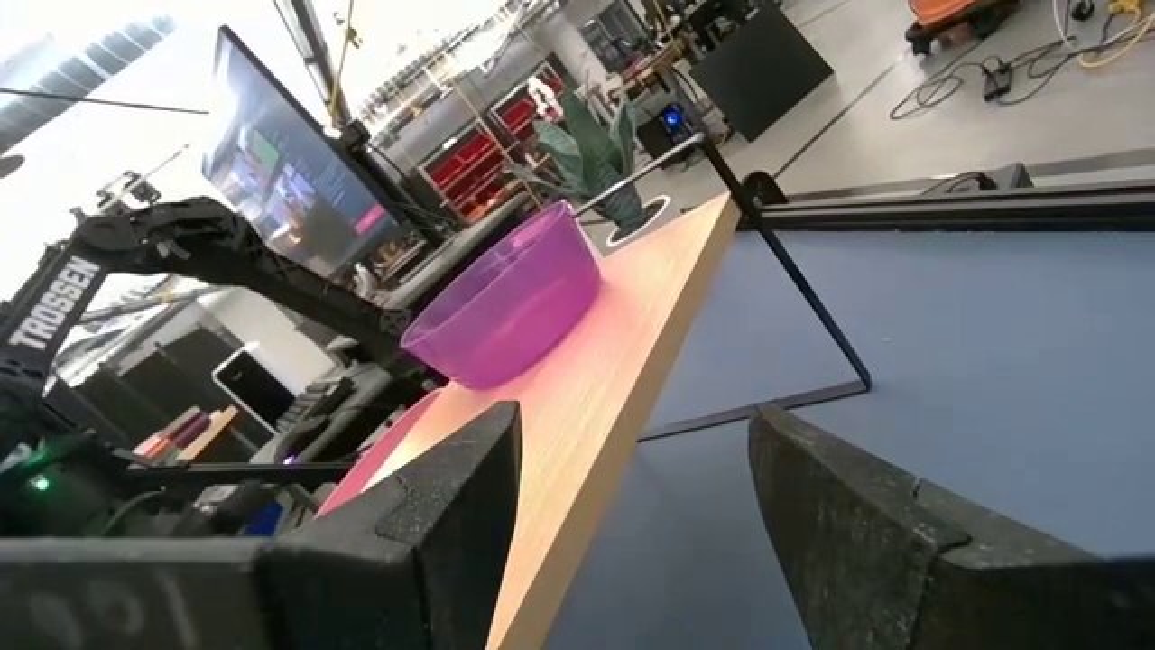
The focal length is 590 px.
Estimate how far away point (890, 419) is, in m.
0.309
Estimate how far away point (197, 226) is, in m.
0.559
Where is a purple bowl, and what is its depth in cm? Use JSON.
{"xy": [509, 297], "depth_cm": 25.6}
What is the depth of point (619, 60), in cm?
509.3
